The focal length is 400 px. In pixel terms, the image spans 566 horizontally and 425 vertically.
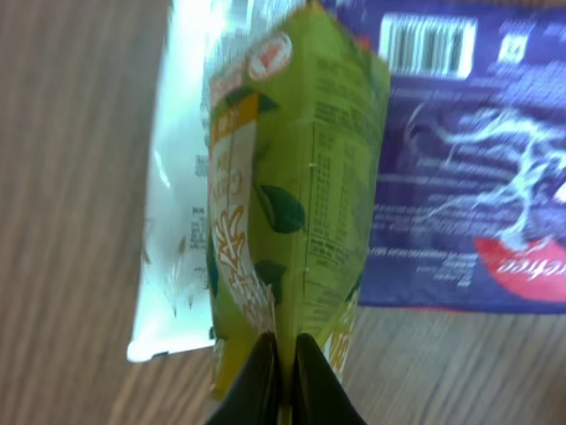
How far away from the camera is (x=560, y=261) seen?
209 millimetres

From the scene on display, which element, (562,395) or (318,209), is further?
(562,395)

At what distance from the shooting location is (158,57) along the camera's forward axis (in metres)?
0.191

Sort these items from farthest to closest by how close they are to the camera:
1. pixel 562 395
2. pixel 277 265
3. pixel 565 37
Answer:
pixel 562 395 → pixel 565 37 → pixel 277 265

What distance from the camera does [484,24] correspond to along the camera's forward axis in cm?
18.3

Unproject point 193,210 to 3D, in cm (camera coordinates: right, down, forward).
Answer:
(-4.5, -0.1, 20.3)

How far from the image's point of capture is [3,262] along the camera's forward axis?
0.208m

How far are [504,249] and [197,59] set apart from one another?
0.179m

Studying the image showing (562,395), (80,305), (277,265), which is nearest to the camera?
(277,265)

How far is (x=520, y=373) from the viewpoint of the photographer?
0.237 meters

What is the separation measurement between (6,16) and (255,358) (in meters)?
0.200

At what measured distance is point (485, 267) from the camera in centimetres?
20.8

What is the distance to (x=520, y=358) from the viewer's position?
235mm

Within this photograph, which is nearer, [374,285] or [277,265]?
[277,265]

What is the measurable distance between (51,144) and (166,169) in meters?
0.058

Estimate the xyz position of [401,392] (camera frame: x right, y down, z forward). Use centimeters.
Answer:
(7.0, 10.5, 23.6)

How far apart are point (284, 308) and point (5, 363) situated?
0.215 m

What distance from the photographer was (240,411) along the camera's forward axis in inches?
2.38

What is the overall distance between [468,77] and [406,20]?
0.129ft

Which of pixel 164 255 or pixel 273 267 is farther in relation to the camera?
pixel 164 255

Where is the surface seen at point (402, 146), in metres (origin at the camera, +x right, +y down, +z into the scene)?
(0.057, -0.032, 0.192)

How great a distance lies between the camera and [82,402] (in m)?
0.227
